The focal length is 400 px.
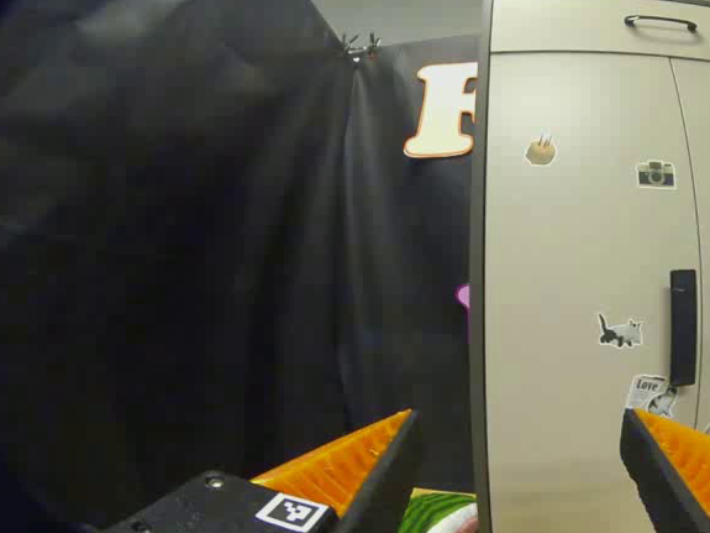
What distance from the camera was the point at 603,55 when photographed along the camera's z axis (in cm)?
36.7

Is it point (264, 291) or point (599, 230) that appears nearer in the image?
point (599, 230)

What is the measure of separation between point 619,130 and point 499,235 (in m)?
0.206

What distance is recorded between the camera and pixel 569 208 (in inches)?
14.61

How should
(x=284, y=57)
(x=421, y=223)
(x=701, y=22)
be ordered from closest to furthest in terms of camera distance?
(x=701, y=22) < (x=284, y=57) < (x=421, y=223)

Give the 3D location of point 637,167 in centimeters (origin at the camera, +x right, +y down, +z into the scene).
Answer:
(30.6, -12.7, 34.1)

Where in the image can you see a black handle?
(661, 20)

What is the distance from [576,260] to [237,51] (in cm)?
64.5

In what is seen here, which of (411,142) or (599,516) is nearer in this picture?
(599,516)

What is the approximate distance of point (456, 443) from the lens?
828mm

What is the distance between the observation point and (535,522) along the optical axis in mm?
373

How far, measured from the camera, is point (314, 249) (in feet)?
2.910

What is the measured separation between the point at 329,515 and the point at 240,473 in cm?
64.8

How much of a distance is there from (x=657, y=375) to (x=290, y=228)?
0.704 metres

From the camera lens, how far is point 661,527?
6.5 centimetres

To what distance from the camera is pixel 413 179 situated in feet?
2.922

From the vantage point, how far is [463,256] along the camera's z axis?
32.65 inches

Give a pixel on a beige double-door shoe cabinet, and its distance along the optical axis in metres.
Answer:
[597,285], 0.353 metres

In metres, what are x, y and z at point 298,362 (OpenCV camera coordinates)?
(-0.131, 0.222, 0.806)
